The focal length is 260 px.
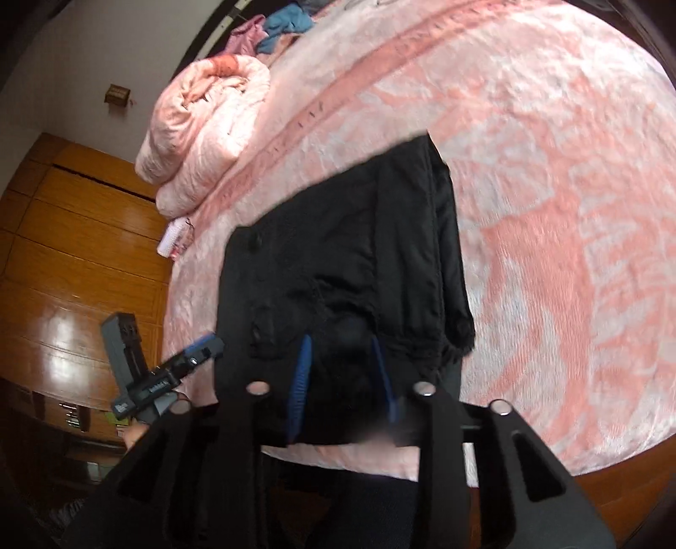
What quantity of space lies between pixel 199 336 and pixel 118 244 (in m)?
1.992

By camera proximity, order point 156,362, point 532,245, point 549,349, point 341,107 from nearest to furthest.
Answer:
point 549,349 → point 532,245 → point 341,107 → point 156,362

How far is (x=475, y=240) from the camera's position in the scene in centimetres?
17.6

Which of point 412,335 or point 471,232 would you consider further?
point 471,232

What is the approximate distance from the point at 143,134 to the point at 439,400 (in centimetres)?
280.6

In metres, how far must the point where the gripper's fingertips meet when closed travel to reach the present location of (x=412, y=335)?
0.049

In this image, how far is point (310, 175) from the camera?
36.3cm

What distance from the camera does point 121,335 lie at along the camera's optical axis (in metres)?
0.201

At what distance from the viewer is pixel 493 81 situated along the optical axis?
179 mm

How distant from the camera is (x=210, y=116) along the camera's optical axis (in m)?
0.666

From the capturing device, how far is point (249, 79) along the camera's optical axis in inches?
29.20

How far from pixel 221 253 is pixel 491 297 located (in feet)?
1.803

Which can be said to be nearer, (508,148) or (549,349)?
(549,349)

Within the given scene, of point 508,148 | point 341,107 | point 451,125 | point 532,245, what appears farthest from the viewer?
point 341,107

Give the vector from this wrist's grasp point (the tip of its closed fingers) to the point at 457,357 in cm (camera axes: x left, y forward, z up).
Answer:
(-7.7, 2.4, -1.6)

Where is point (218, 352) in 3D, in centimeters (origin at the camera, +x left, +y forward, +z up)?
(12.9, 24.7, -8.0)

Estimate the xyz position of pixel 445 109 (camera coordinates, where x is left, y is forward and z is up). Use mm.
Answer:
(-114, 219, 180)

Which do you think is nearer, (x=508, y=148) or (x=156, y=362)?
(x=508, y=148)

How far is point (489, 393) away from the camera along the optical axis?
13.7 cm

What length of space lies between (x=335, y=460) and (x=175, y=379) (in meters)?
0.170

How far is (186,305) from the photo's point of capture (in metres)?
0.703

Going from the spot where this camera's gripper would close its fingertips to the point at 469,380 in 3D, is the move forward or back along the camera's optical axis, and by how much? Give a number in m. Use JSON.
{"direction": "forward", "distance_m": 0.020}

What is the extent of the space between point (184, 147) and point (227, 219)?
15.02 inches

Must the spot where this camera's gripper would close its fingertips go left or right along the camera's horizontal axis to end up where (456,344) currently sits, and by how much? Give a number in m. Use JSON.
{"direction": "right", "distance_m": 0.077}

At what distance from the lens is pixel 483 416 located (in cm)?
6.7

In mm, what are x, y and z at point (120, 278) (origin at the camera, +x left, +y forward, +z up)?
(1849, 1616, -14)

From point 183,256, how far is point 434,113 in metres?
1.001
